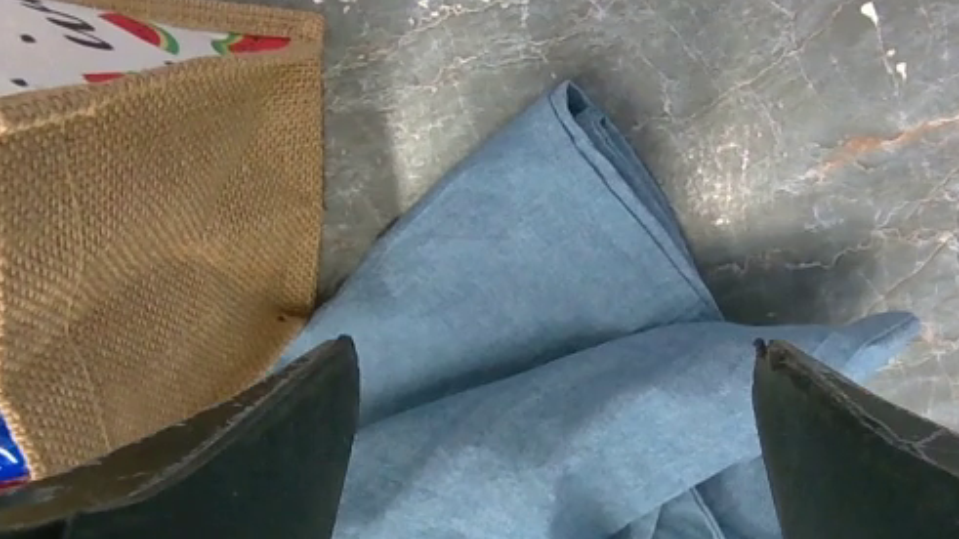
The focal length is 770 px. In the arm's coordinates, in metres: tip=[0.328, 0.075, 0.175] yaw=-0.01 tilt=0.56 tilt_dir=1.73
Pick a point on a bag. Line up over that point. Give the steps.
Bag: pixel (153, 198)
Spot straight below the gripper: (592, 204)
Offset right in the image ~ -0.122 m
Offset up in the image ~ 0.016 m
Image right, in the arm's axes = (cos(yaw), sin(yaw)) = (cos(-0.01), sin(-0.01)) = (1.000, -0.010)
Image up, in the arm's axes = (-sin(yaw), cos(yaw)) = (0.010, 1.000)
Move = offset right * image right + offset up * image up = -0.122 * (1.000, -0.010) + 0.016 * (0.010, 1.000) = (-0.122, 0.017) m
New position = tip + move = (0.328, 0.075) + (-0.122, 0.017) = (0.206, 0.092) m
Distance to move = sqrt((-0.122)**2 + 0.017**2) = 0.123 m
Lined up already (within 0.02 m)? 0.123 >= 0.02, so no
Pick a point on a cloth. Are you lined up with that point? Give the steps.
Cloth: pixel (555, 516)
Spot straight below the gripper: (592, 204)
Offset right in the image ~ -0.008 m
Offset up in the image ~ -0.099 m
Image right, in the arm's axes = (cos(yaw), sin(yaw)) = (cos(-0.01), sin(-0.01)) = (1.000, -0.010)
Image up, in the arm's axes = (-sin(yaw), cos(yaw)) = (0.010, 1.000)
Move = offset right * image right + offset up * image up = -0.008 * (1.000, -0.010) + (-0.099) * (0.010, 1.000) = (-0.009, -0.099) m
New position = tip + move = (0.328, 0.075) + (-0.009, -0.099) = (0.319, -0.024) m
Distance to move = sqrt((-0.009)**2 + (-0.099)**2) = 0.099 m
Lined up (within 0.02 m)? 0.099 >= 0.02, so no
